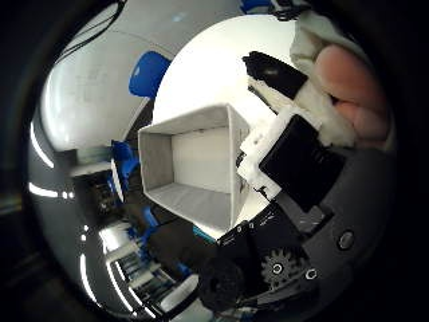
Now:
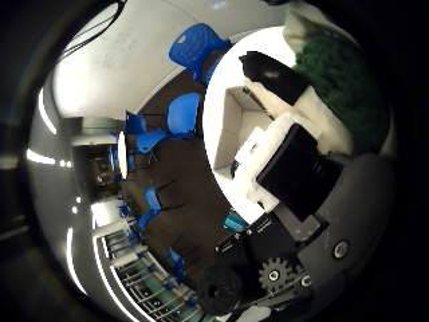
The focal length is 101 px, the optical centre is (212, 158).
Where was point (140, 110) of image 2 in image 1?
[125, 137]
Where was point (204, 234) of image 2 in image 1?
[204, 242]
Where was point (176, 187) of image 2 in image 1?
hidden
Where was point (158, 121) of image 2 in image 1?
hidden
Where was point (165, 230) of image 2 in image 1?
[171, 244]
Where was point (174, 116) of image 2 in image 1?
hidden
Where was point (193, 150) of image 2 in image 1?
hidden
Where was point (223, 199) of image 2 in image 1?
hidden
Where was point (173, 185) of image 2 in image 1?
hidden
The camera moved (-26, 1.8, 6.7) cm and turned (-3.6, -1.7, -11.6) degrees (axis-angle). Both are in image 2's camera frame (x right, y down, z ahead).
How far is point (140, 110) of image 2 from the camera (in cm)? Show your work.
Match in image 1: (125, 137)
Lens distortion: too large to triangulate
Depth by eye ≈ 281.3 cm
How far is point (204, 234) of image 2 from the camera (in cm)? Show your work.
Match in image 1: (204, 242)
Lens distortion: too large to triangulate
Depth by eye ≈ 164.9 cm
